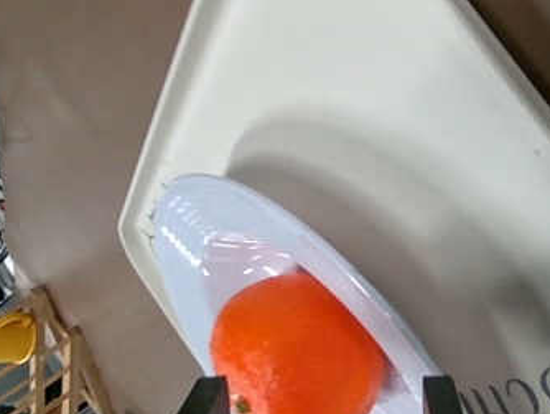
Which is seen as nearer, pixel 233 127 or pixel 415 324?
pixel 415 324

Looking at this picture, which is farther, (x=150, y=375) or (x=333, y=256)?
(x=150, y=375)

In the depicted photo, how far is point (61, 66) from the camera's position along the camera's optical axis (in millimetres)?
443

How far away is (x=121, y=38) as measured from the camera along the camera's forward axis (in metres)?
0.343

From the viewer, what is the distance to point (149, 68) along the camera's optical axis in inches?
13.19

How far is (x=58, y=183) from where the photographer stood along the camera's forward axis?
614mm

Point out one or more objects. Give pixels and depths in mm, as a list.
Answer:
- orange (297,365): 245 mm

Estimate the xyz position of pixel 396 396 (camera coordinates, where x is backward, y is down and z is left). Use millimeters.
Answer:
(-289, 86, -55)

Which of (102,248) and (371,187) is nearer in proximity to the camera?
(371,187)

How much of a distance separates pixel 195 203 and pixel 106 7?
131 mm

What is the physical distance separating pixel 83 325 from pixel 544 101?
84.3 cm

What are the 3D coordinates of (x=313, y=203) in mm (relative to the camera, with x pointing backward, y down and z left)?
(-269, -2, -17)

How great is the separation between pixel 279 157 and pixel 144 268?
24.4 centimetres

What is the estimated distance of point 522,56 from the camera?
0.155m

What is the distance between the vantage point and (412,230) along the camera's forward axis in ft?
0.738

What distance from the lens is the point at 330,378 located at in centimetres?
24.8

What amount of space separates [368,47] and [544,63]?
0.061 metres

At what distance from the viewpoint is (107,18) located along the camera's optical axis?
0.345m
